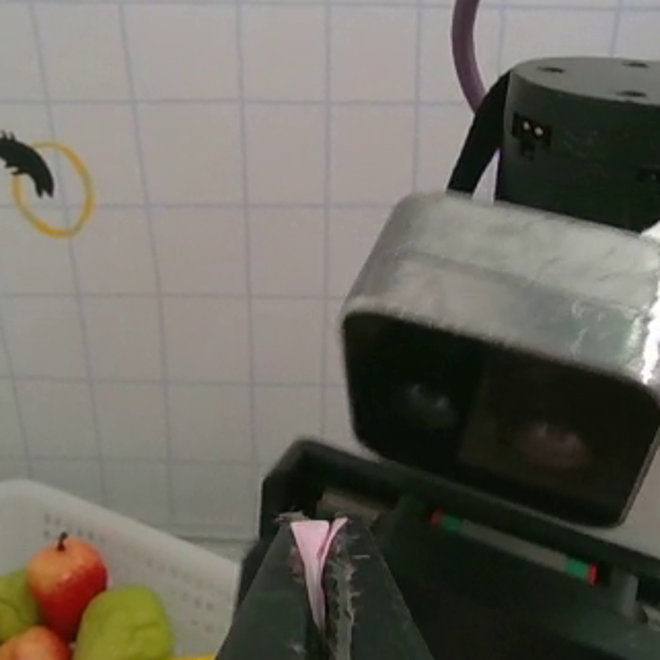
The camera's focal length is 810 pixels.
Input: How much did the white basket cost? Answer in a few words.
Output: I can't tell from the photo.
Input: What's the camera's distance to the red apple @ 66,580? Measure in cm. Just the number.
Output: 53.2
Input: how wide the red apple @ 66,580 is? Measure in cm. Just the number.
Output: 4.7
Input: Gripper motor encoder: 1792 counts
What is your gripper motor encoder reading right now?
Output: My gripper motor encoder reads 1792 counts.
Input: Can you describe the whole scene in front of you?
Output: My dark gripper is at the bottom of the view with a piece of pink material between its fingers. To the left is a white basket holding red and green fruit, and to the right is a silver-edged device with a dark glossy front and a black cylinder behind it. The background is a white wall with a grid pattern, marked by a yellow ring and a black shape on the left.
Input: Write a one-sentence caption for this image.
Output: A dark gripper holds something pink near a basket of fruit, with a silver device in front of a grid-patterned wall.
